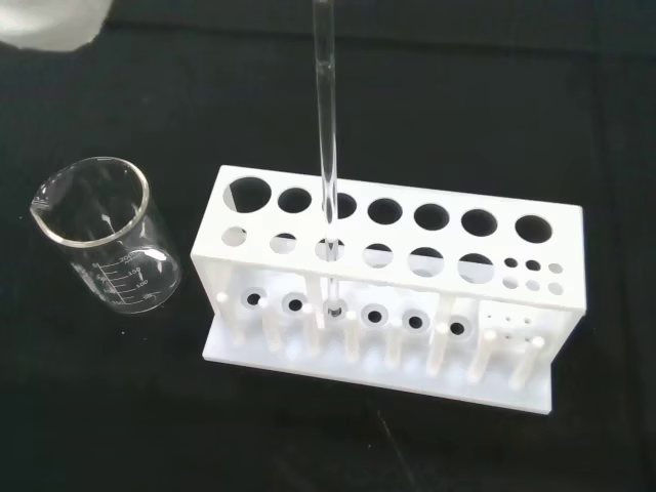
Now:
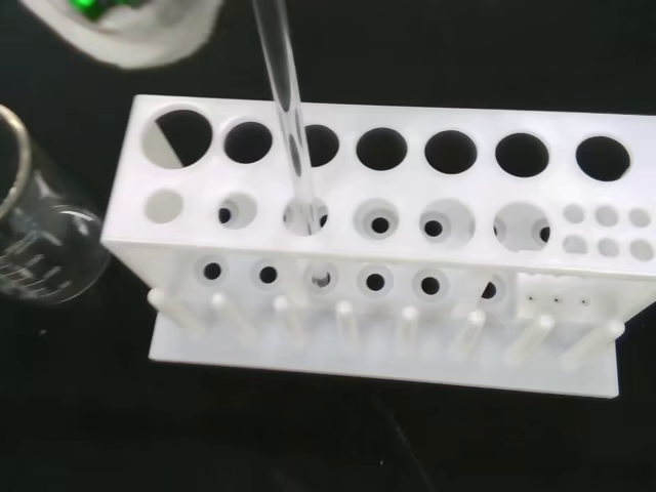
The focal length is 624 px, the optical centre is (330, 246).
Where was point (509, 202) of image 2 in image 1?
[469, 253]
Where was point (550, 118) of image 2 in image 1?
[498, 201]
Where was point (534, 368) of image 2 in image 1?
[488, 386]
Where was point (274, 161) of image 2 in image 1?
[311, 213]
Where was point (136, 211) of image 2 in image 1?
[215, 238]
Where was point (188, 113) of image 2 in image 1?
[255, 180]
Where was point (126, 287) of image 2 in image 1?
[188, 306]
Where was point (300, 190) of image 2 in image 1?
[329, 232]
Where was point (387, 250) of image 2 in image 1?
[384, 276]
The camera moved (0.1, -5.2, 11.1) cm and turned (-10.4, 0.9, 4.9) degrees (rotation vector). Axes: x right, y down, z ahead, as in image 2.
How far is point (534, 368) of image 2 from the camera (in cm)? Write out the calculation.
Same point in image 1: (488, 386)
Lens distortion: small
With the camera's turn undone = (488, 386) rotated by (10.4, -0.9, -4.9) degrees = (481, 257)
Shift in y = 257 - 368 = -111 px
Pixels from centre = 257 - 246 = 11 px
Depth = (focal length × move down - pixels from centre × move ahead) / shift = (624 × (-5.2) - 11 × 11.1) / (-111) = (-3244.8 - 122.1) / (-111) = -3366.9 / (-111) = 30.3 cm
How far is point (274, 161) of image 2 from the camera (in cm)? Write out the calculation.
Same point in image 1: (311, 213)
Lens distortion: small
With the camera's turn undone = (311, 213) rotated by (10.4, -0.9, -4.9) degrees = (293, 99)
Shift in y = 99 - 161 = -62 px
Pixels from centre = 99 - 246 = -147 px
Depth = (focal length × move down - pixels from centre × move ahead) / shift = (624 × (-5.2) - (-147) × 11.1) / (-62) = (-3244.8 - (-1631.7)) / (-62) = -1613.1 / (-62) = 26.0 cm
